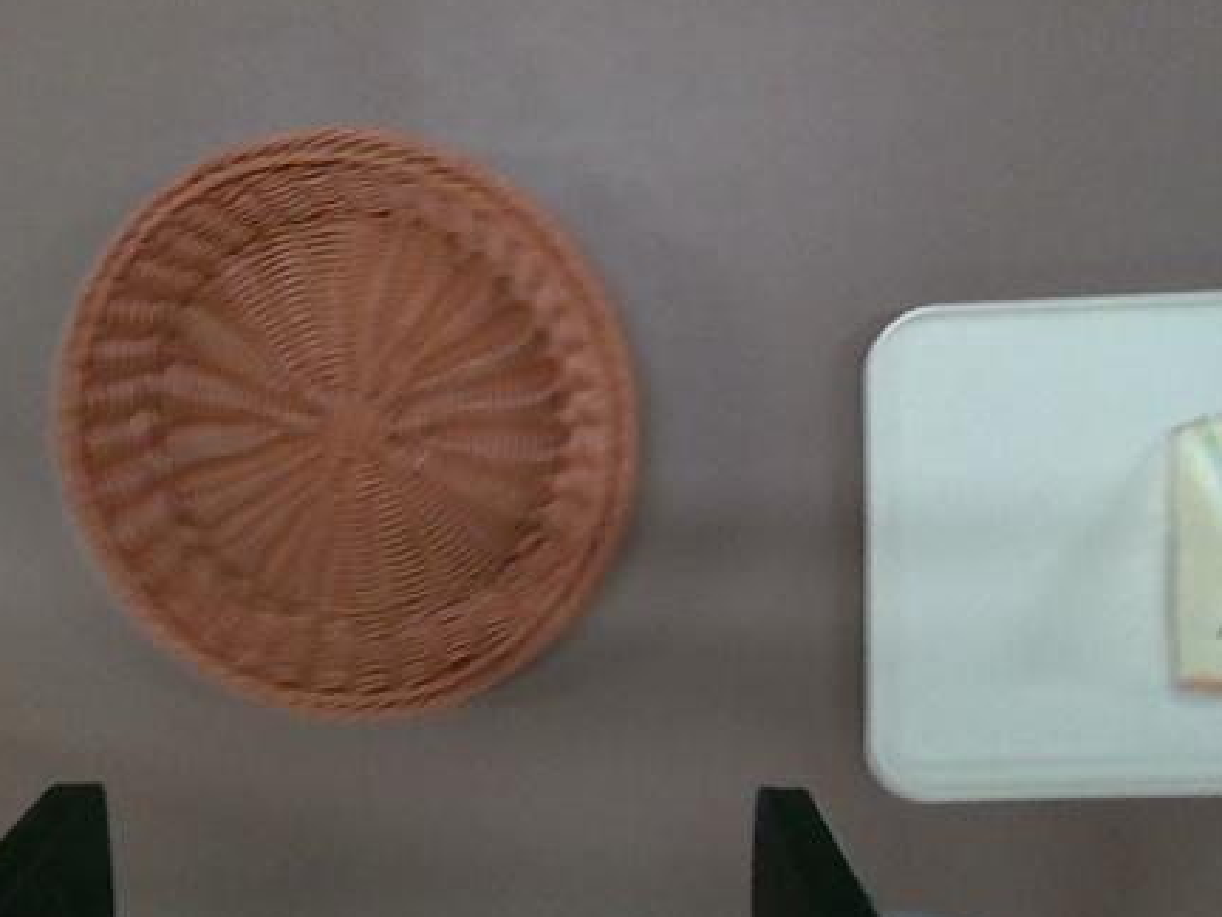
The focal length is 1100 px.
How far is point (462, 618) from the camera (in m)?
0.576
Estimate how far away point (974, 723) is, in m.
0.592
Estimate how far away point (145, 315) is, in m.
0.564
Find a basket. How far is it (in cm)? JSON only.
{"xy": [346, 423], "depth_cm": 58.3}
